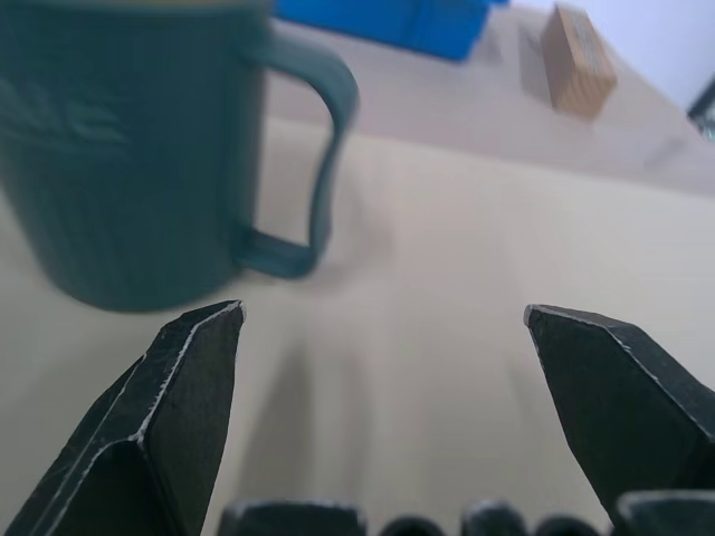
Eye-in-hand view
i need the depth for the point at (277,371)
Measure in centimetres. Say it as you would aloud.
fourteen centimetres

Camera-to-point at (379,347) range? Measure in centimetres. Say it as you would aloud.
fifteen centimetres

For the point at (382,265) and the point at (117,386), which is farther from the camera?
the point at (382,265)

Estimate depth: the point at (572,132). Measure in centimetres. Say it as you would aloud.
thirty-four centimetres

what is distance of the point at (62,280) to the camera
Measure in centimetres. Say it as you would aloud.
fourteen centimetres

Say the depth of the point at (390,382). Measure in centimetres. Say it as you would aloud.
fifteen centimetres

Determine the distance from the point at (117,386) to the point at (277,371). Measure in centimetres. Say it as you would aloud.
eight centimetres

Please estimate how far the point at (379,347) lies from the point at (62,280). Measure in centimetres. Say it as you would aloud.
ten centimetres

